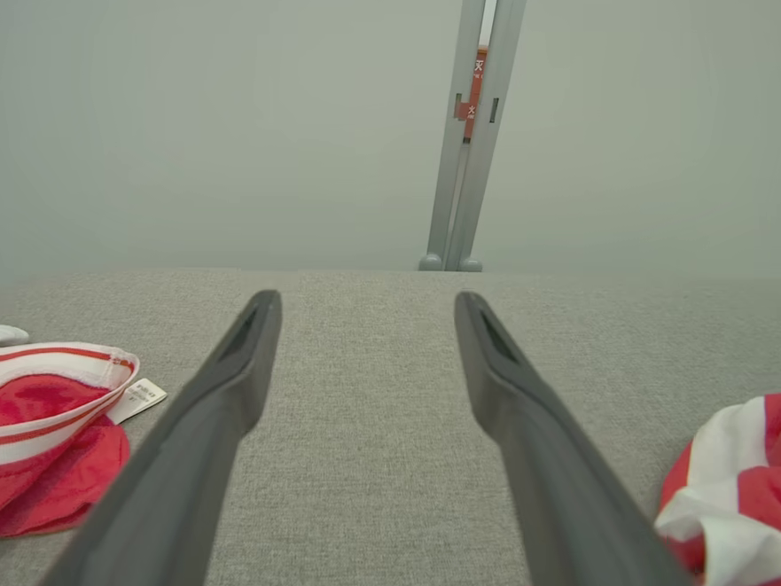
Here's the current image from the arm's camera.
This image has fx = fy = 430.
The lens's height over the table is 19.8 cm.
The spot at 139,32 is 19.2 cm above the table.
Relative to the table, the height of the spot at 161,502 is 14.2 cm.
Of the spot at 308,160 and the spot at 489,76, the spot at 308,160 is lower.
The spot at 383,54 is 17.4 cm above the table.
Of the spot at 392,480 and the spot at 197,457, the spot at 197,457 is higher.
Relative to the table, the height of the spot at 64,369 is 4.4 cm.
